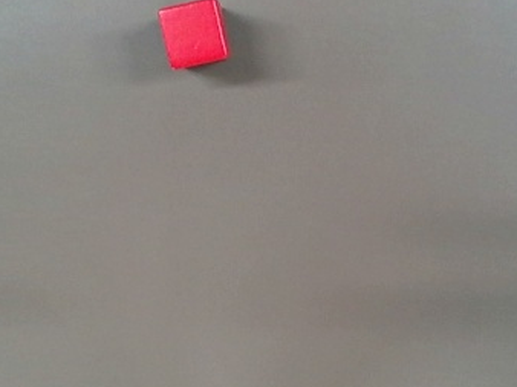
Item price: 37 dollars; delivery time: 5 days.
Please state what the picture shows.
The picture shows a single red block resting on a plain grey surface.
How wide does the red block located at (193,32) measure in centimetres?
5.5cm
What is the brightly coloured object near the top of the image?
A red cube-shaped block.
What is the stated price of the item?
The stated price of the item is 37 dollars.
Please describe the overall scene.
A plain grey surface fills the view, with a small red block lying near the top, left of centre. Soft shadows fall on either side of the block, and the rest of the surface is empty.
